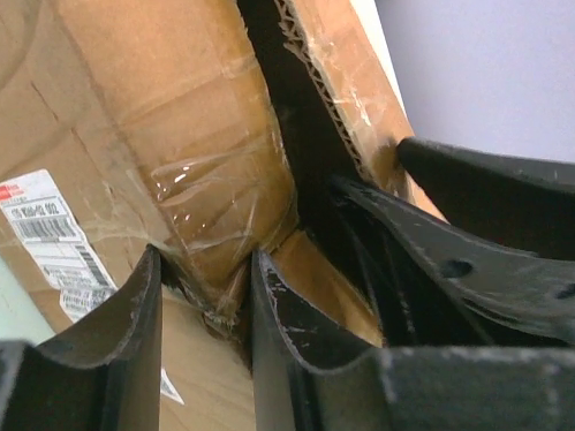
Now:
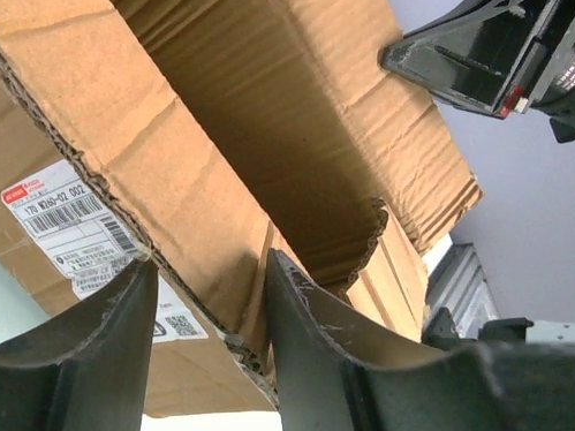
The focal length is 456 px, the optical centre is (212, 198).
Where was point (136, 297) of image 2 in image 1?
on the gripper
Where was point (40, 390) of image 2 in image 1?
on the gripper
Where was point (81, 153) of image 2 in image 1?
moved
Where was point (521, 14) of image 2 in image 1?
out of view
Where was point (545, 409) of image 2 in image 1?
on the gripper
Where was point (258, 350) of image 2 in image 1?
moved
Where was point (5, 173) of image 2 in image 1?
moved
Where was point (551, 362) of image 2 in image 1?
on the gripper
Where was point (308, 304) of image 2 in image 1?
on the gripper
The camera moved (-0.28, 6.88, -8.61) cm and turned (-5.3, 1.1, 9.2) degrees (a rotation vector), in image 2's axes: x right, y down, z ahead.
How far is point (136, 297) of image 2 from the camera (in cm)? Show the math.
Match in image 1: it moves with the camera, so can't triangulate
Depth by eye ≈ 11.4 cm
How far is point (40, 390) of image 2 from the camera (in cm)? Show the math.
Match in image 1: it moves with the camera, so can't triangulate
Depth by eye ≈ 5.3 cm
